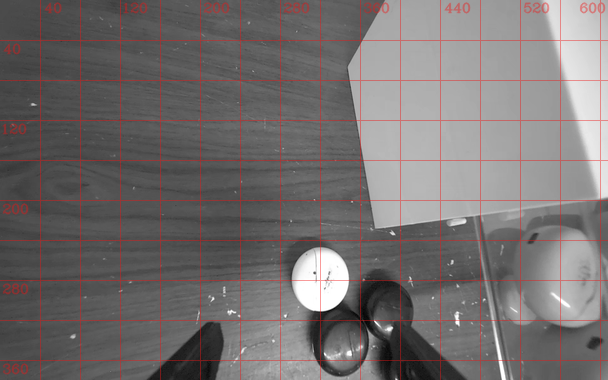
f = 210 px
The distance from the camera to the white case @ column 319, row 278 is 173 millimetres.
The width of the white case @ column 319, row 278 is 49 millimetres.
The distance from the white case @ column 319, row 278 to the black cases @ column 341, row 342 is 49 millimetres.
